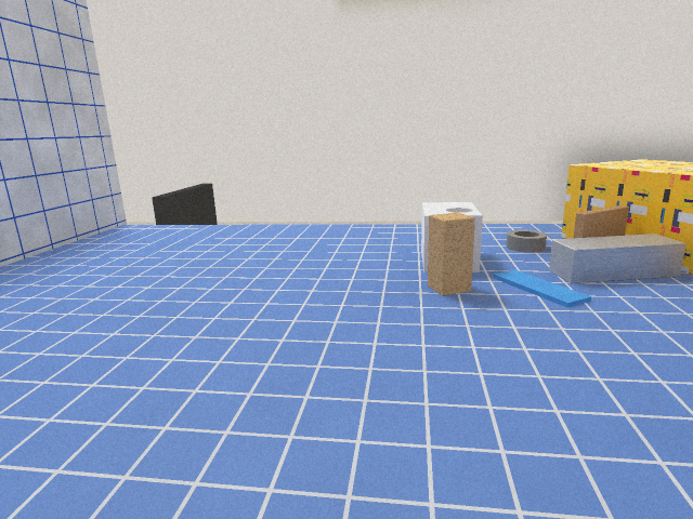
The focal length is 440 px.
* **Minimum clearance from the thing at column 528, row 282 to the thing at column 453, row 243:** 4 centimeters
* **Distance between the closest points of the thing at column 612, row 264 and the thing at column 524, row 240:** 8 centimeters
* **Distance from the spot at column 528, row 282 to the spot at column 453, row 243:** 10 centimeters
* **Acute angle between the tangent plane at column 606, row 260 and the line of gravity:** 0 degrees
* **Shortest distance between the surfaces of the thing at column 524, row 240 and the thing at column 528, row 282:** 10 centimeters
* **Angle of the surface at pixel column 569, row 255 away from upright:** 1 degree
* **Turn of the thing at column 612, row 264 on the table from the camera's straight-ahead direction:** 86 degrees
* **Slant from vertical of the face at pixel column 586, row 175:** 0 degrees
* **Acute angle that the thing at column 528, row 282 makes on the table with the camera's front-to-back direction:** 24 degrees
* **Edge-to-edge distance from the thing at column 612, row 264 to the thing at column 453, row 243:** 11 centimeters
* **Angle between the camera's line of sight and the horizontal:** 17 degrees
